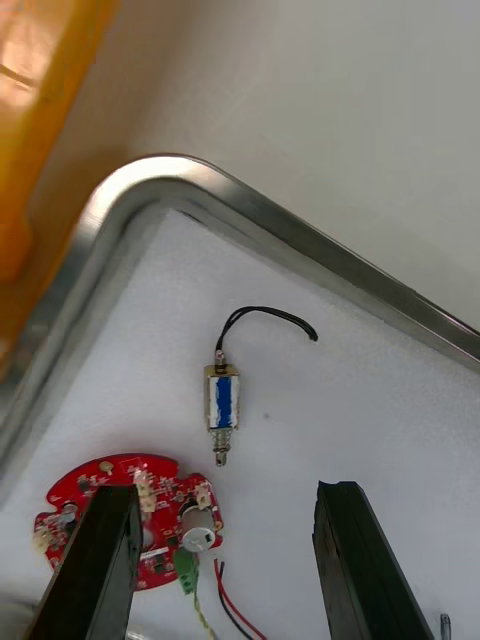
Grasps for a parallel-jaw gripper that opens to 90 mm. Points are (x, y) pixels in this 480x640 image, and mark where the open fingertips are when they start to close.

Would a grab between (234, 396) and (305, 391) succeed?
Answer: No

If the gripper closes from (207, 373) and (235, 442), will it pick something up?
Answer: No

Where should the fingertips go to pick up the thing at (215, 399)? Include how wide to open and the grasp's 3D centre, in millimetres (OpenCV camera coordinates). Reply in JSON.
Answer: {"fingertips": [[185, 409], [258, 405]], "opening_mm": 37, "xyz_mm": [-4, 50, 201]}

